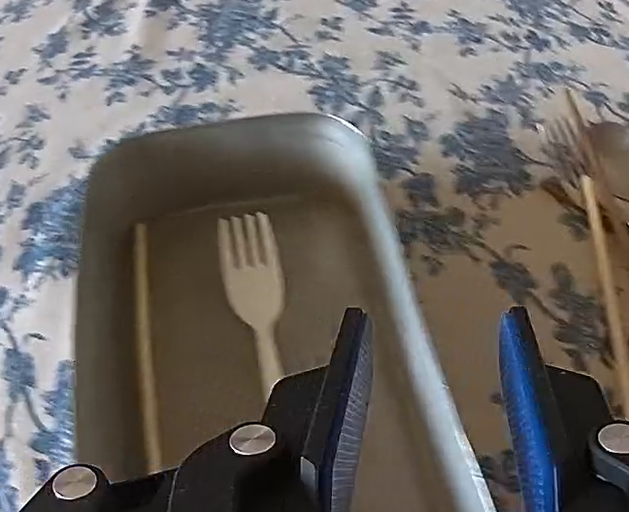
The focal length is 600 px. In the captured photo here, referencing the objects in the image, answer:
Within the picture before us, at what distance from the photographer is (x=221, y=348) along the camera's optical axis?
25.3 centimetres

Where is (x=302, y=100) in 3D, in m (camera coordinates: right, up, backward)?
(-0.009, 0.091, -0.348)

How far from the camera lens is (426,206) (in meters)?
0.30

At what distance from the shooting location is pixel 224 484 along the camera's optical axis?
0.249 ft

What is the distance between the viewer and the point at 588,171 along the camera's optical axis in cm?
30.1

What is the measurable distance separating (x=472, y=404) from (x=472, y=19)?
0.951ft

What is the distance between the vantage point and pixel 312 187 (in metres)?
0.29

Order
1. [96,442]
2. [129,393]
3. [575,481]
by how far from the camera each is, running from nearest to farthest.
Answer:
[575,481] → [96,442] → [129,393]

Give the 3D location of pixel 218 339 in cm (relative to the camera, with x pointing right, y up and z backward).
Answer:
(-4.2, -3.6, -25.6)

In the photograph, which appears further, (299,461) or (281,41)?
(281,41)

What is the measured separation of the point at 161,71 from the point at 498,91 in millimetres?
216

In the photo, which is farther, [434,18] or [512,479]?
[434,18]

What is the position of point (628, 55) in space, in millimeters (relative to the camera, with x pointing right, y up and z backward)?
(228, 145, -376)

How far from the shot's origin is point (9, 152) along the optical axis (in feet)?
1.08

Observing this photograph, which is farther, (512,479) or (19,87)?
(19,87)

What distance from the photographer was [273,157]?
27.5 cm

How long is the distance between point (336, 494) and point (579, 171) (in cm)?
28.1

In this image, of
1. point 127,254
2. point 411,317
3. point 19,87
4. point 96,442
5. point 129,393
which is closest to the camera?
point 96,442

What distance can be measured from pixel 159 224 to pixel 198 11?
20.5 cm

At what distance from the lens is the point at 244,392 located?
241mm

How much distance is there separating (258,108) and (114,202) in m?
0.12

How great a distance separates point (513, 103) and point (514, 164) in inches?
2.14

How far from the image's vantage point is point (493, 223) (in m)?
0.29
